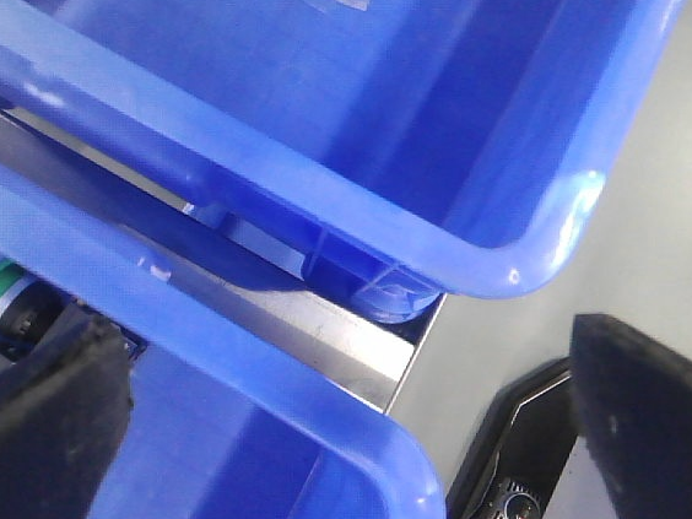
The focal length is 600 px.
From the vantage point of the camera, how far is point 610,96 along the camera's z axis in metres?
0.194

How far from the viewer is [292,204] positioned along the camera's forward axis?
0.576 ft

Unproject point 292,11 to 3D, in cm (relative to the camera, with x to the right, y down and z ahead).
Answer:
(-3.2, -14.9, 35.7)

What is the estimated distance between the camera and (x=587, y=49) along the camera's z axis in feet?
0.788

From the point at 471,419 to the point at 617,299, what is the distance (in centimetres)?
34.3

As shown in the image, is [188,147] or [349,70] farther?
[349,70]

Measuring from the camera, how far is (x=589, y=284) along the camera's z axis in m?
1.109

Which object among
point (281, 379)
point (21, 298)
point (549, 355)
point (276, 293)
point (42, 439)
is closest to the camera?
point (42, 439)

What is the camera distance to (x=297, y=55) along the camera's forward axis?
1.157 ft

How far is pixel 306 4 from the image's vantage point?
0.360m

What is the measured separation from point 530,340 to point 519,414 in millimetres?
146

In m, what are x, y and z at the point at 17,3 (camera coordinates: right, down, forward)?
(-0.096, -0.075, 0.175)

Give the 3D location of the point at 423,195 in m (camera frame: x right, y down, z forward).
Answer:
(0.045, -0.037, 0.348)

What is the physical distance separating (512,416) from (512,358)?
0.106 m

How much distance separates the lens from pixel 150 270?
0.551 ft

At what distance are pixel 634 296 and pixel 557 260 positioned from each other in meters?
1.034

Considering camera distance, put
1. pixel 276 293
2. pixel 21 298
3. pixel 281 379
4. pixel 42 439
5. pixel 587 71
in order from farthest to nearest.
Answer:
pixel 276 293 > pixel 21 298 > pixel 587 71 > pixel 281 379 > pixel 42 439

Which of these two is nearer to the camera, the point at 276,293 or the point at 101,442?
the point at 101,442

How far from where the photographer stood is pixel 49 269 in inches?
6.40

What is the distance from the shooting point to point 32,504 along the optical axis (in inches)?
3.43

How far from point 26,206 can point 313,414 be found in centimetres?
9.6

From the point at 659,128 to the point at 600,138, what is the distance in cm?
113.0

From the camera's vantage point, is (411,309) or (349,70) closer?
(411,309)
